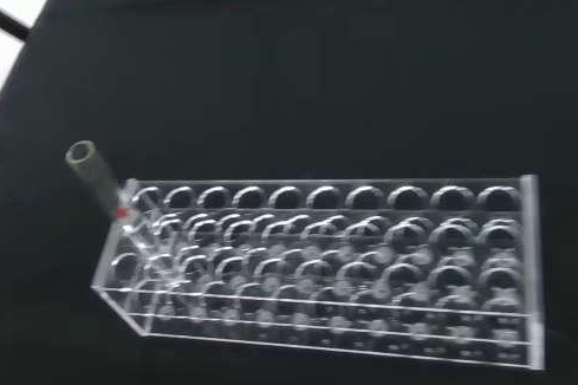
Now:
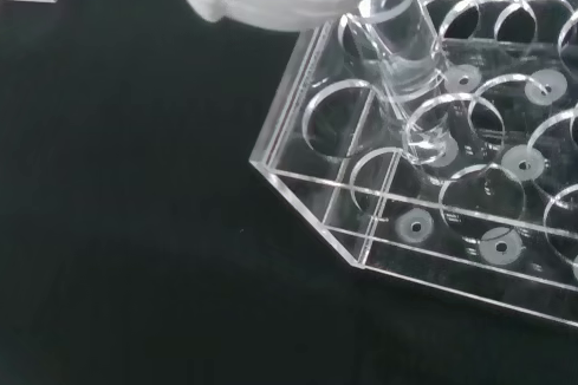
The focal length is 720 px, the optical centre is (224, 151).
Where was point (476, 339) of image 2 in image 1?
[191, 355]
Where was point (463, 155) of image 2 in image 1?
[185, 279]
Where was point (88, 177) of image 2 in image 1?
[6, 312]
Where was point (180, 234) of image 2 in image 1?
[60, 333]
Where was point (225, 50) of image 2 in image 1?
[78, 239]
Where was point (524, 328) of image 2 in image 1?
[208, 347]
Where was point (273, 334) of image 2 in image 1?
[108, 371]
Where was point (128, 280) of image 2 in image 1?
[33, 360]
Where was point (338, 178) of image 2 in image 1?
[129, 291]
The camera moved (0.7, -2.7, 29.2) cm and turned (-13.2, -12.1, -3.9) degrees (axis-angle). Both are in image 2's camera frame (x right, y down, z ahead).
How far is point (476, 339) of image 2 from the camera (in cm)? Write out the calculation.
Match in image 1: (191, 355)
Lens distortion: small
With the camera's turn undone = (191, 355) rotated by (13.2, 12.1, 3.9) degrees = (335, 187)
Shift in y = 187 - 339 = -152 px
Pixels from centre = 187 - 151 = 36 px
Depth = (focal length × move down - pixels from centre × move ahead) / shift = (720 × (-2.7) - 36 × 29.2) / (-152) = (-1944 - 1051.2) / (-152) = -2995.2 / (-152) = 19.7 cm
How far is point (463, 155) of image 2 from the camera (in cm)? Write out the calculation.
Match in image 1: (185, 279)
Lens distortion: small
With the camera's turn undone = (185, 279) rotated by (13.2, 12.1, 3.9) degrees = (335, 114)
Shift in x = 335 - 463 = -128 px
Pixels from centre = 335 - 224 = 111 px
Depth = (focal length × move right - pixels from centre × move ahead) / shift = (720 × 0.7 - 111 × 29.2) / (-128) = (504 - 3241.2) / (-128) = -2737.2 / (-128) = 21.4 cm
